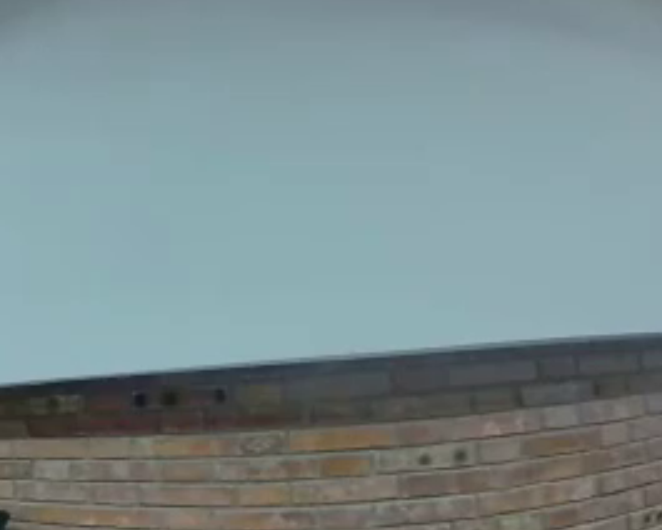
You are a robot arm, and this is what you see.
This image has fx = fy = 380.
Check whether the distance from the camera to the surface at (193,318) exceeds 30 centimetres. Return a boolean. true
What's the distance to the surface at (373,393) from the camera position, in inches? 34.0
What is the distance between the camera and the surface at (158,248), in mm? 759
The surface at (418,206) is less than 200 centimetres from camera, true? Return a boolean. true
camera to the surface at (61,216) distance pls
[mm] 760
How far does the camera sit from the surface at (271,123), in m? 0.902
